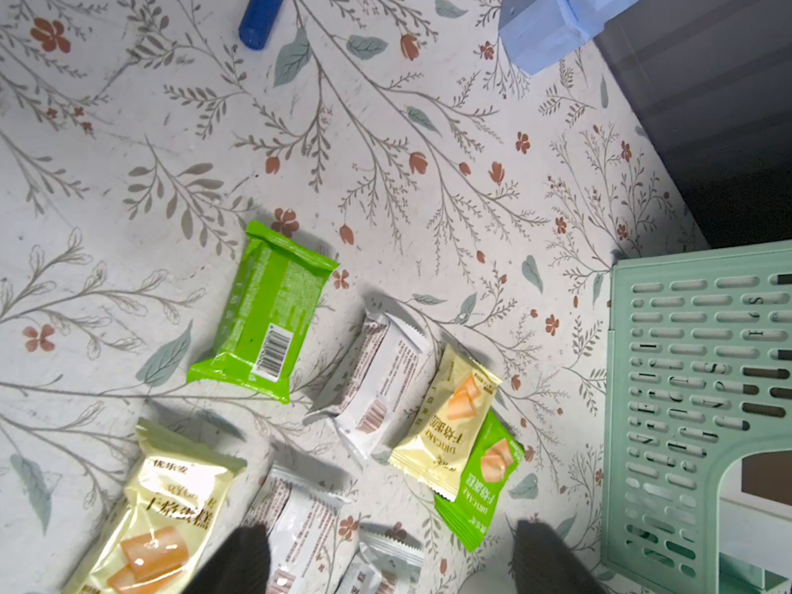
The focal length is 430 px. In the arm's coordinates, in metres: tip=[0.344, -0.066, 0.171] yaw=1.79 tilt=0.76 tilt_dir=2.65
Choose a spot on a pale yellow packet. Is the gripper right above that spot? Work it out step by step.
Pale yellow packet: at (135, 569)
Going straight down, the gripper lands at: (231, 426)
Offset right in the image: about -0.043 m
Offset up in the image: about -0.051 m
Image right, in the arm's axes = (cos(yaw), sin(yaw)) = (cos(1.79), sin(1.79)) = (-0.217, 0.976)
Image up, in the arm's axes = (-sin(yaw), cos(yaw)) = (-0.976, -0.217)
Move = offset right * image right + offset up * image up = -0.043 * (-0.217, 0.976) + (-0.051) * (-0.976, -0.217) = (0.059, -0.031) m
New position = tip + move = (0.344, -0.066) + (0.059, -0.031) = (0.403, -0.097) m
Distance to move = sqrt(0.059^2 + (-0.031)^2) = 0.067 m
Lined up (within 0.02 m)? 0.067 >= 0.02, so no
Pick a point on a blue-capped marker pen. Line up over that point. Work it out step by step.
Blue-capped marker pen: at (266, 0)
Going straight down, the gripper lands at: (231, 426)
Offset right in the image: about 0.009 m
Offset up in the image: about 0.215 m
Image right, in the arm's axes = (cos(yaw), sin(yaw)) = (cos(1.79), sin(1.79)) = (-0.217, 0.976)
Image up, in the arm's axes = (-sin(yaw), cos(yaw)) = (-0.976, -0.217)
Move = offset right * image right + offset up * image up = 0.009 * (-0.217, 0.976) + 0.215 * (-0.976, -0.217) = (-0.212, -0.038) m
New position = tip + move = (0.344, -0.066) + (-0.212, -0.038) = (0.132, -0.104) m
Distance to move = sqrt((-0.212)^2 + (-0.038)^2) = 0.215 m
Lined up before moving (within 0.02 m)? 0.215 >= 0.02, so no
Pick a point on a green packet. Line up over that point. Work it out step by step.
Green packet: at (283, 271)
Going straight down, the gripper lands at: (231, 426)
Offset right in the image: about 0.022 m
Offset up in the image: about 0.078 m
Image right, in the arm's axes = (cos(yaw), sin(yaw)) = (cos(1.79), sin(1.79)) = (-0.217, 0.976)
Image up, in the arm's axes = (-sin(yaw), cos(yaw)) = (-0.976, -0.217)
Move = offset right * image right + offset up * image up = 0.022 * (-0.217, 0.976) + 0.078 * (-0.976, -0.217) = (-0.081, 0.005) m
New position = tip + move = (0.344, -0.066) + (-0.081, 0.005) = (0.263, -0.061) m
Distance to move = sqrt((-0.081)^2 + 0.005^2) = 0.081 m
Lined up before moving (within 0.02 m)? 0.081 >= 0.02, so no
